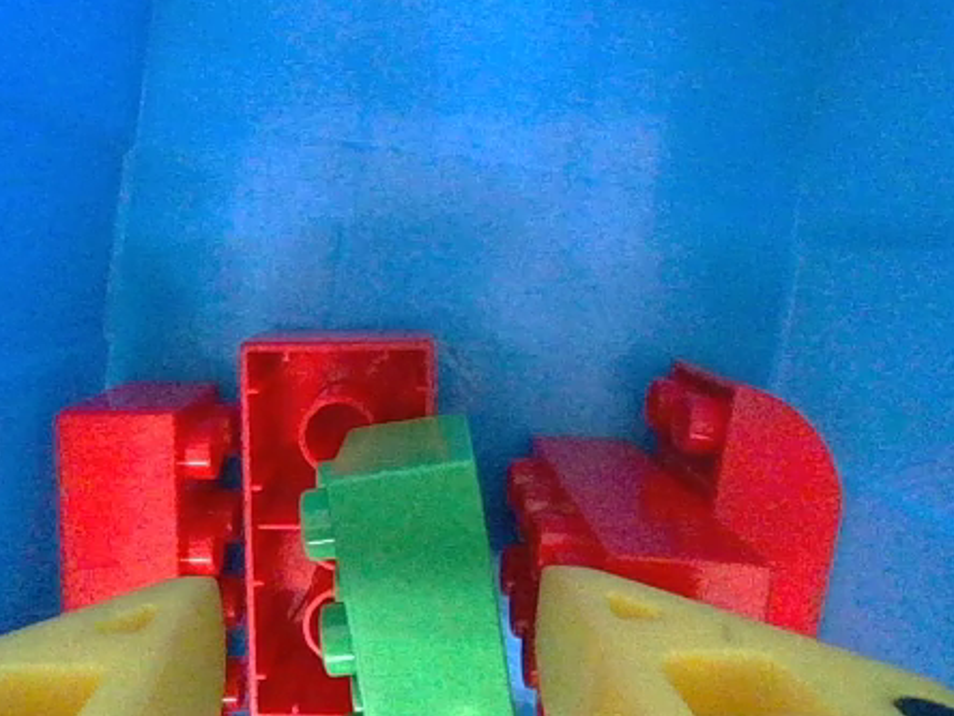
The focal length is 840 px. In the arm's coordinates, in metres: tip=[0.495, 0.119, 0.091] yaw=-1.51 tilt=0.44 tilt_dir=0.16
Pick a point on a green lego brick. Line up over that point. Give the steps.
Green lego brick: at (392, 510)
Going straight down, the gripper lands at: (385, 580)
Offset right in the picture ≈ 0.001 m
Offset up in the picture ≈ 0.009 m
Picture right, in the arm's axes = (cos(yaw), sin(yaw)) = (cos(-1.51), sin(-1.51)) = (0.061, -0.998)
Picture up, in the arm's axes = (-sin(yaw), cos(yaw)) = (0.998, 0.061)
Move = offset right * picture right + offset up * picture up = 0.001 * (0.061, -0.998) + 0.009 * (0.998, 0.061) = (0.009, 0.000) m
New position = tip + move = (0.495, 0.119) + (0.009, 0.000) = (0.504, 0.119) m
Length of the move = sqrt(0.009^2 + 0.000^2) = 0.009 m
Already lined up (within 0.02 m)? 0.009 < 0.02, so yes
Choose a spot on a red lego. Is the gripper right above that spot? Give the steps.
Red lego: at (310, 385)
Going straight down, the gripper lands at: (385, 580)
Offset right in the picture ≈ -0.014 m
Offset up in the picture ≈ 0.021 m
Picture right, in the arm's axes = (cos(yaw), sin(yaw)) = (cos(-1.51), sin(-1.51)) = (0.061, -0.998)
Picture up, in the arm's axes = (-sin(yaw), cos(yaw)) = (0.998, 0.061)
Move = offset right * picture right + offset up * picture up = -0.014 * (0.061, -0.998) + 0.021 * (0.998, 0.061) = (0.020, 0.015) m
New position = tip + move = (0.495, 0.119) + (0.020, 0.015) = (0.515, 0.134) m
Length of the move = sqrt(0.020^2 + 0.015^2) = 0.025 m
Lined up (within 0.02 m)? 0.025 >= 0.02, so no
